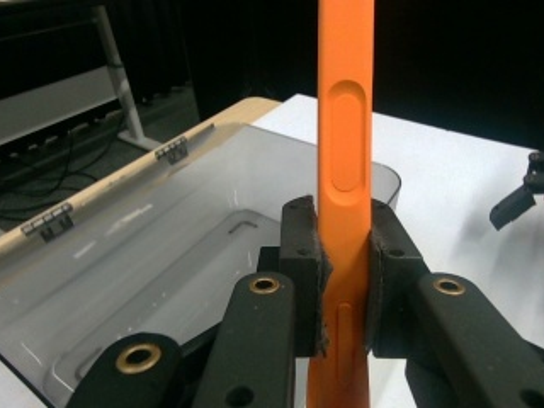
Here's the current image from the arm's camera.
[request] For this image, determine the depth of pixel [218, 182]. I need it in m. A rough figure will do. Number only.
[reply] 0.36
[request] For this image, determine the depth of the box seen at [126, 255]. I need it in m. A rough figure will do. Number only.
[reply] 0.35
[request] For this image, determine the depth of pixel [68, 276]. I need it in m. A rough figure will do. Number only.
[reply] 0.28
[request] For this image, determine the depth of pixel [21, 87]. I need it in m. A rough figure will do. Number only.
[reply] 1.47
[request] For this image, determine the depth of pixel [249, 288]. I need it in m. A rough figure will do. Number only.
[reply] 0.07
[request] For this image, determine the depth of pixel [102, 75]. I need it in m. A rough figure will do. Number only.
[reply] 1.68
